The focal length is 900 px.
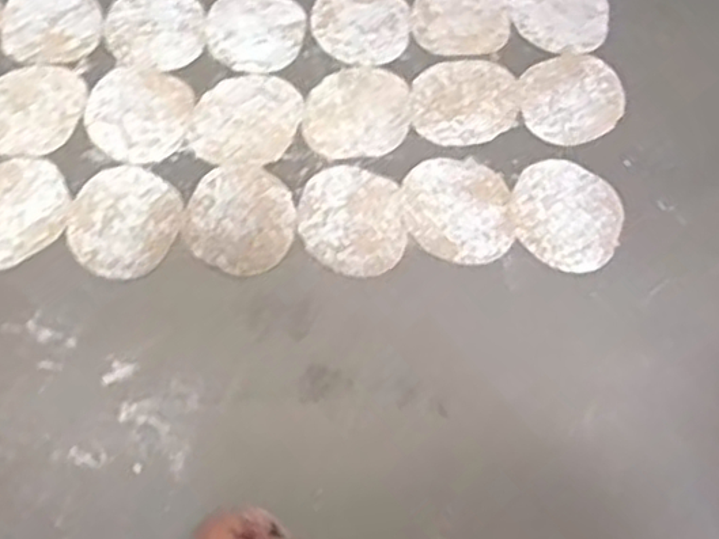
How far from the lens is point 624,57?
0.714m

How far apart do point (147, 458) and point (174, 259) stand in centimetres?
14.0

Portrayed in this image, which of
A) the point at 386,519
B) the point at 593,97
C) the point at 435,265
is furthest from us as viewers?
the point at 593,97

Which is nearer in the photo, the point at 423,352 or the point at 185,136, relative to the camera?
the point at 423,352

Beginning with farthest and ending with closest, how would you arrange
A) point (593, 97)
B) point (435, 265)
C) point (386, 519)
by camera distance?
point (593, 97)
point (435, 265)
point (386, 519)

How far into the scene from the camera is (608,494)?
0.572 metres

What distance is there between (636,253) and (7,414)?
438 millimetres

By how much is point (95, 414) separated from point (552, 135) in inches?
15.08

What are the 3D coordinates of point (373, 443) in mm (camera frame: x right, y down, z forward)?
(8, 108, 574)

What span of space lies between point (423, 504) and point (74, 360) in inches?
9.65

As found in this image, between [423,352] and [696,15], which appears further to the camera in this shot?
[696,15]

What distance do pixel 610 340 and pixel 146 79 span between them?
0.399 metres

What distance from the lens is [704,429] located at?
1.911 ft

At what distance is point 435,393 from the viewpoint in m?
0.593

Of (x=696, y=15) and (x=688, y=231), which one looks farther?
(x=696, y=15)

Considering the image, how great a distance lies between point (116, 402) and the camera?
58.7 centimetres

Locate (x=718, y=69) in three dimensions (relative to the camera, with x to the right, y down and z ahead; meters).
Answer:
(0.296, -0.165, 0.739)

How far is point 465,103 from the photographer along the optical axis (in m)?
0.696

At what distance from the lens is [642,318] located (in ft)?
2.038

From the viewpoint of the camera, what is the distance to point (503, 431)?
0.588 m

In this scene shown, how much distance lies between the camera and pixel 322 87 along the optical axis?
70.0cm

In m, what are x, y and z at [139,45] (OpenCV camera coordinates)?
(-0.177, -0.180, 0.713)

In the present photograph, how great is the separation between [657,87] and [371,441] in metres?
0.380
